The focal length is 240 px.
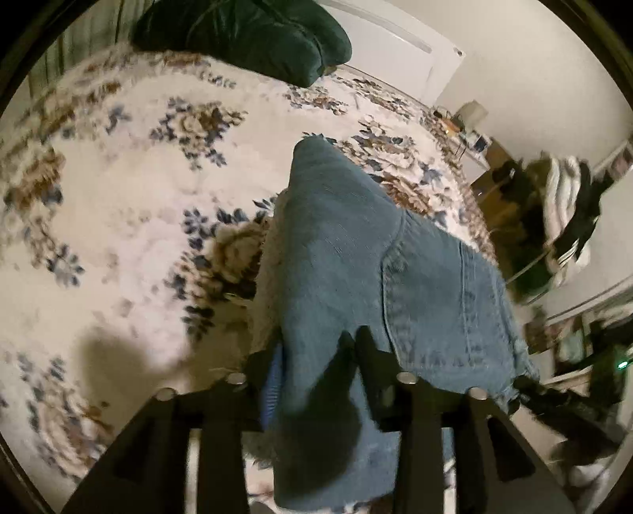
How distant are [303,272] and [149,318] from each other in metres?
0.200

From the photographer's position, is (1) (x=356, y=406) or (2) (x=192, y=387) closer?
(1) (x=356, y=406)

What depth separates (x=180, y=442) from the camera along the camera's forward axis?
0.178 ft

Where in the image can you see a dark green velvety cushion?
[245,35]

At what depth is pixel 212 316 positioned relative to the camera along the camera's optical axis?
0.789 feet

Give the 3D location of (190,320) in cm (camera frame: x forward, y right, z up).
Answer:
(23.0, -13.5, -4.6)

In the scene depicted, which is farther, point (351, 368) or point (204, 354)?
point (204, 354)

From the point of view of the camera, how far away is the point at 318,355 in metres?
0.109

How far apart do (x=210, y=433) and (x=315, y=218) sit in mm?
121

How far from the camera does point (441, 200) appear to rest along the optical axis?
0.542 meters

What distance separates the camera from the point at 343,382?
4.28 inches

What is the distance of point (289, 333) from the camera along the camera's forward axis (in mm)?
108

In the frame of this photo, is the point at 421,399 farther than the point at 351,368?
No

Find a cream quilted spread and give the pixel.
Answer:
(130, 190)

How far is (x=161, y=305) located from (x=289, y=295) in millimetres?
190

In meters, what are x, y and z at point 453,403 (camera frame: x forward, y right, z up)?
(0.070, 0.050, -0.047)

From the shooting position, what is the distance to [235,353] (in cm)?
23.3

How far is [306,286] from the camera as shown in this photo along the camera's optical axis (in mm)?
120

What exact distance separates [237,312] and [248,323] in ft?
0.058
